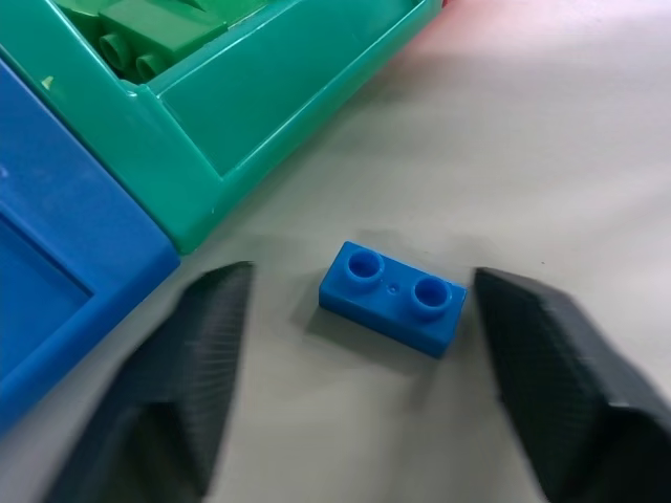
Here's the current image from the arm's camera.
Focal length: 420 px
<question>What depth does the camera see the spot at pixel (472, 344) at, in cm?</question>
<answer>9.7 cm</answer>
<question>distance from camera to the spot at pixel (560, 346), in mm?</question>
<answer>66 mm</answer>
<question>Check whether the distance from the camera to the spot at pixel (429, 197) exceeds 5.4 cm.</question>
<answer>Yep</answer>
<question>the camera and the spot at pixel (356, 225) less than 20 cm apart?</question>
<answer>Yep</answer>
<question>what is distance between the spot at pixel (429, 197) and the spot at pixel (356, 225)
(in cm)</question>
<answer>2.3 cm</answer>
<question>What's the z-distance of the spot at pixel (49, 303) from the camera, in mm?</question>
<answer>68 mm</answer>
